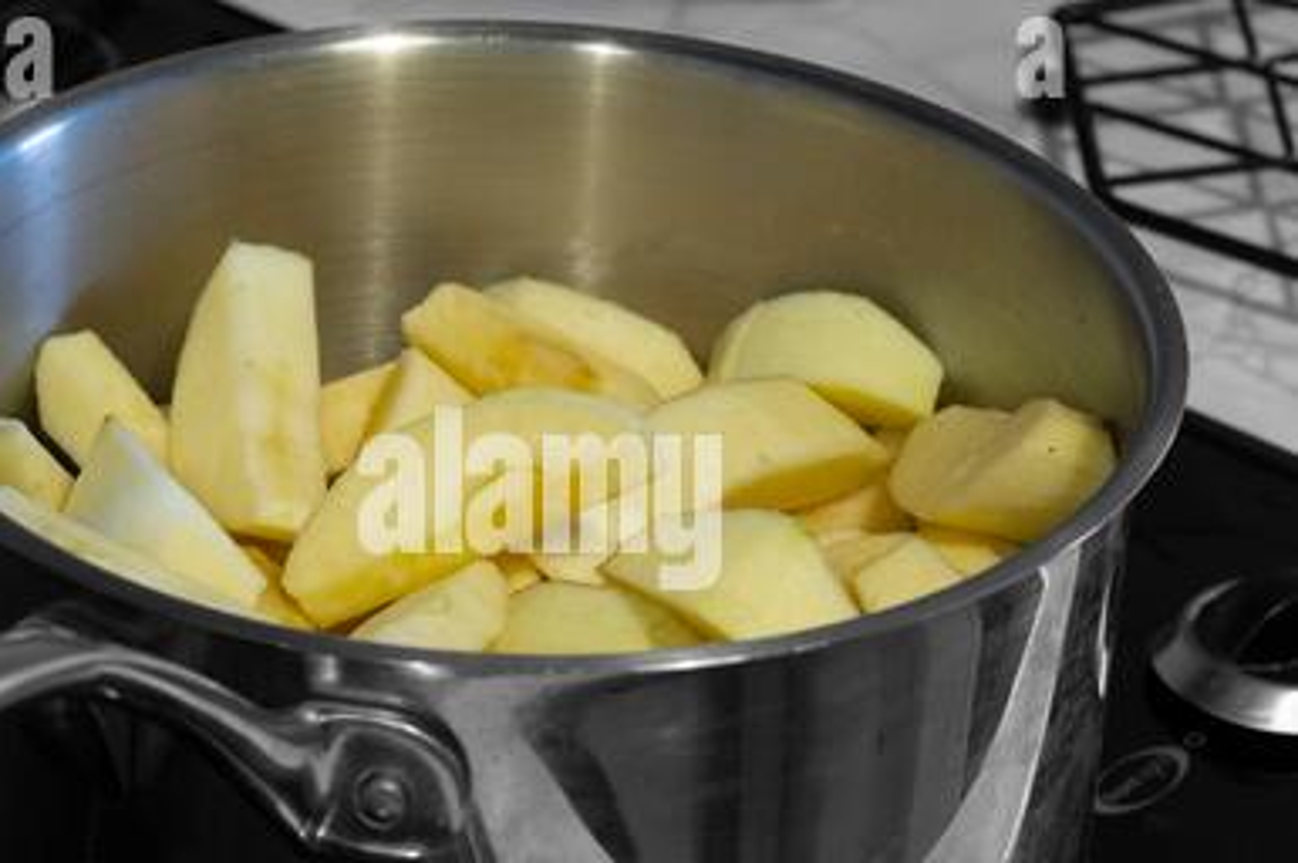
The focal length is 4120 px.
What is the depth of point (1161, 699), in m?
0.712
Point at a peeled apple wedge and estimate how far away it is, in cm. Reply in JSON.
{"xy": [443, 541], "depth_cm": 65.0}
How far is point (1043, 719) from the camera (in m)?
0.608
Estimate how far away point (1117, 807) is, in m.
0.696
